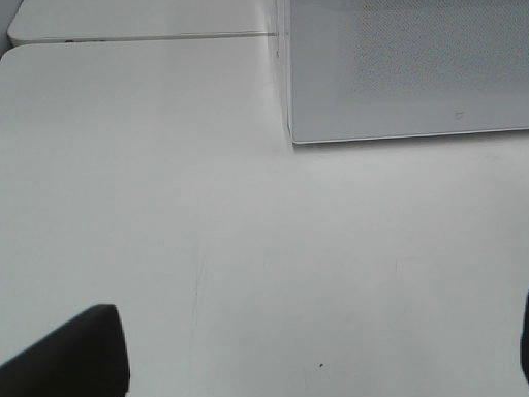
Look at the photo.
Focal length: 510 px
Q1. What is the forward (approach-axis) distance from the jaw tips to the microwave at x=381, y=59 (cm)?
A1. 38.2cm

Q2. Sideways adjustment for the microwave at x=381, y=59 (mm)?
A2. right by 55mm

